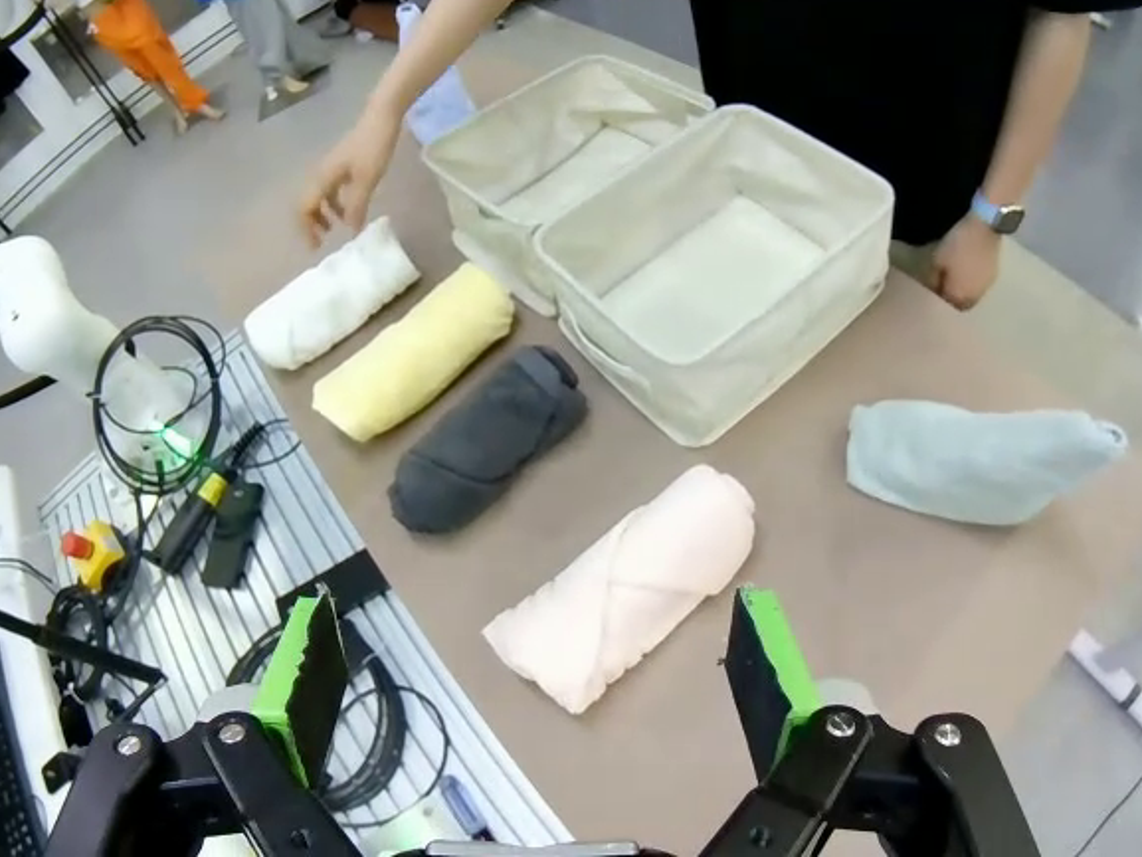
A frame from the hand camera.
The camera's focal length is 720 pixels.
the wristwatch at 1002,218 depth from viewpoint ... 639 mm
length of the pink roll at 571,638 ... 218 mm
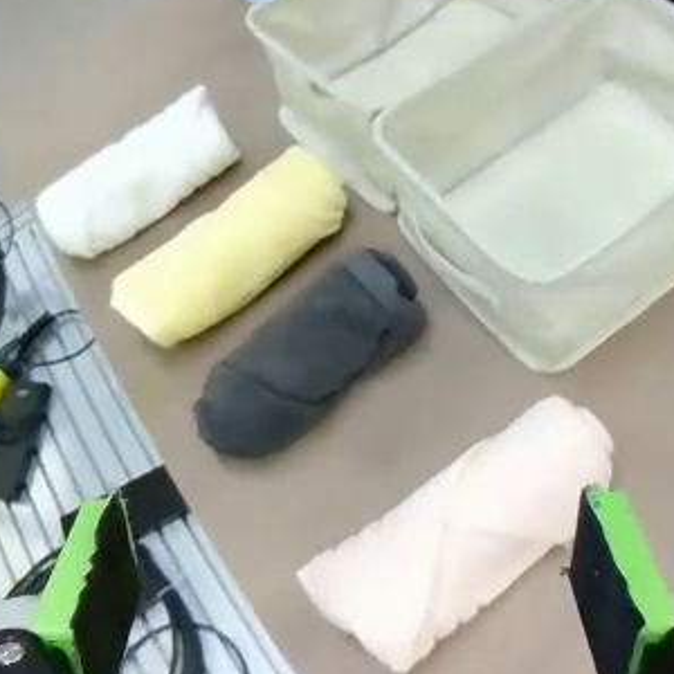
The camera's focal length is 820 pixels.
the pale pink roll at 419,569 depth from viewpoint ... 499 mm
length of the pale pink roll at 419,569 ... 221 mm
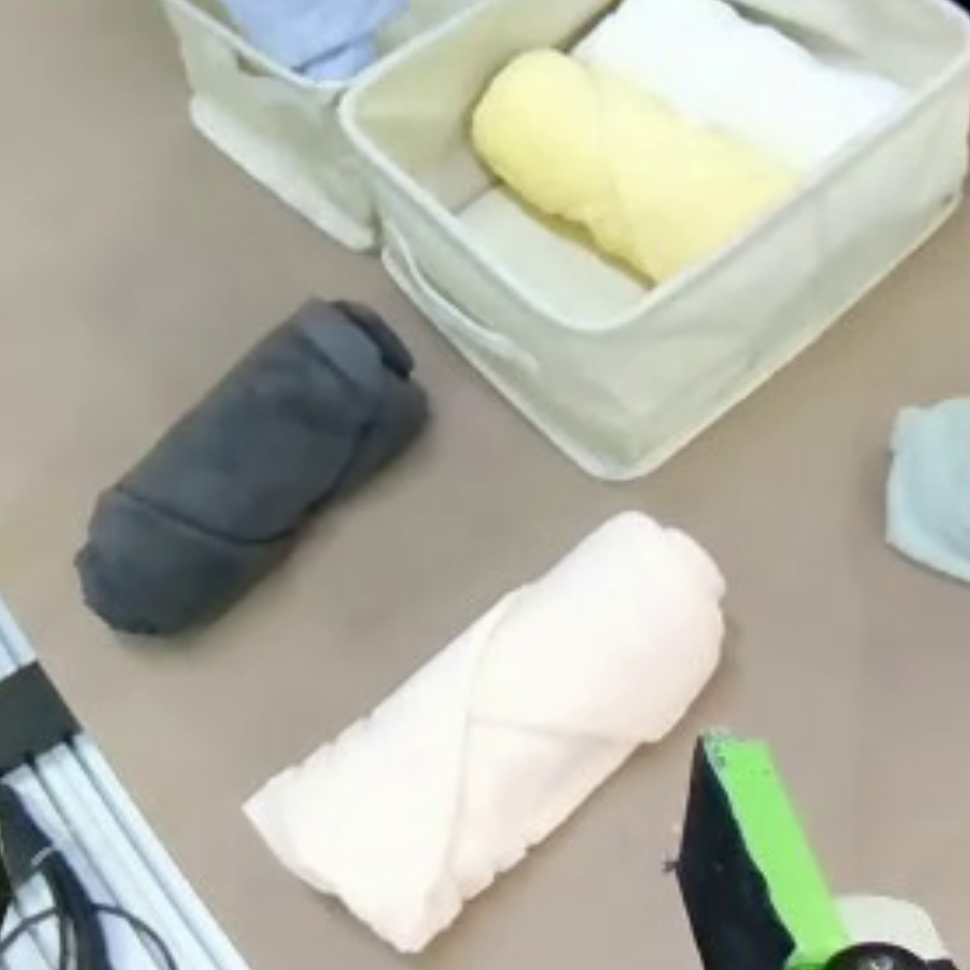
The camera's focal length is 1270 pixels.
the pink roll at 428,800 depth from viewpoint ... 507 mm
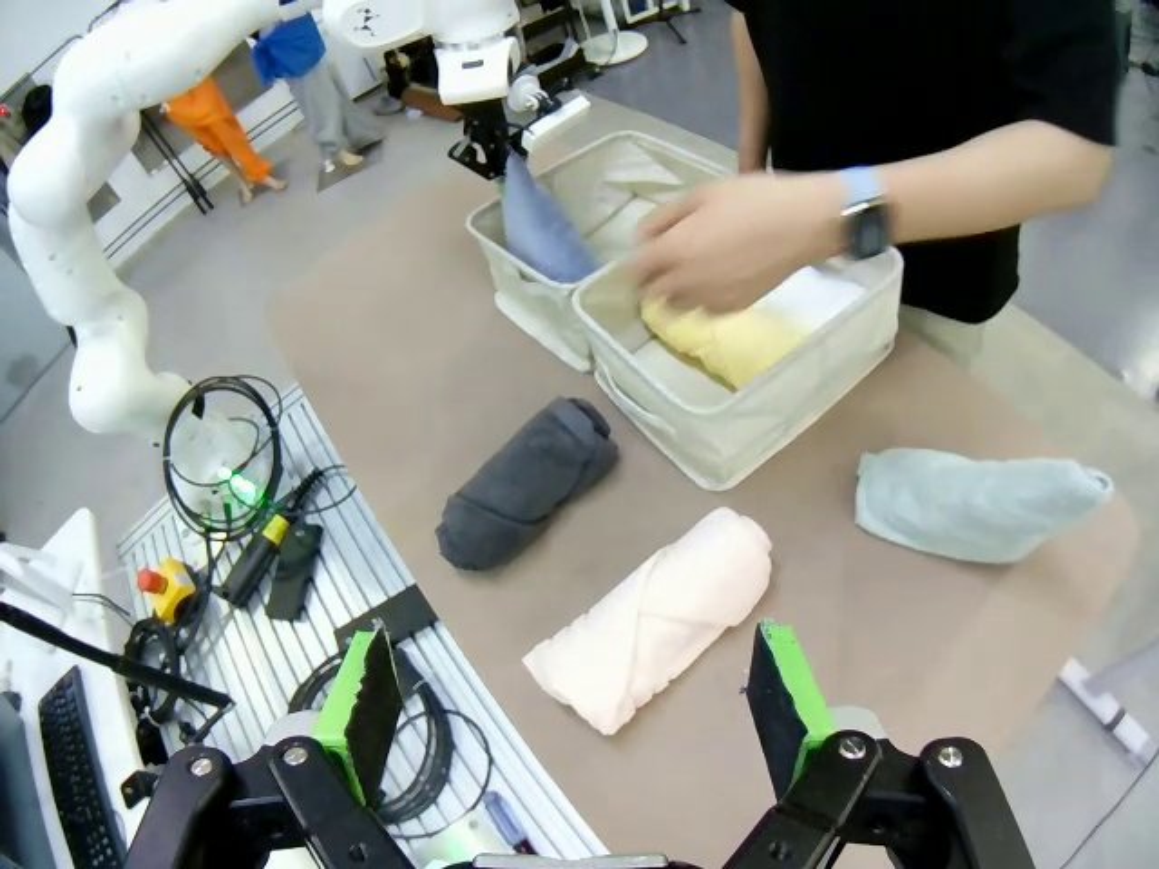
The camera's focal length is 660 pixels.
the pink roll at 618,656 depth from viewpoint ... 507 mm
